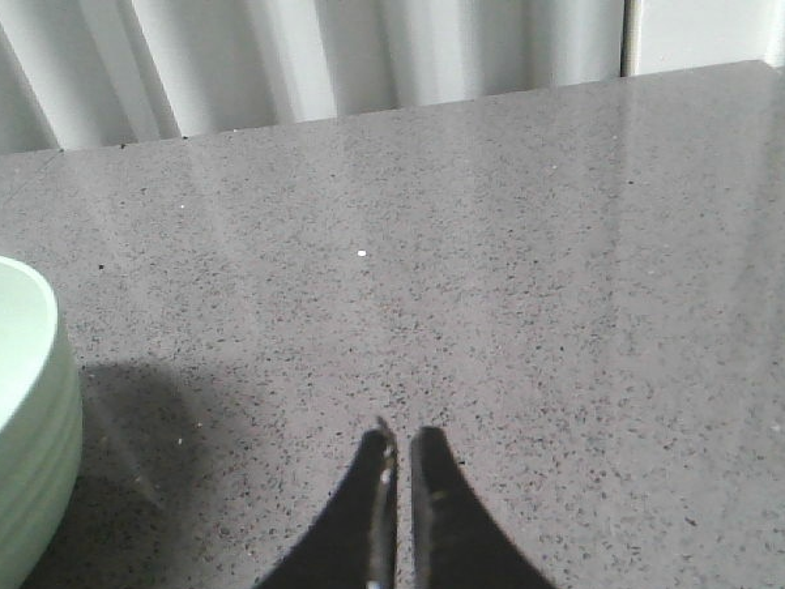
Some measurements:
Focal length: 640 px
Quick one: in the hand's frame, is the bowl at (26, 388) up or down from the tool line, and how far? 2.6 cm down
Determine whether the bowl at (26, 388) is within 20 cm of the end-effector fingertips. yes
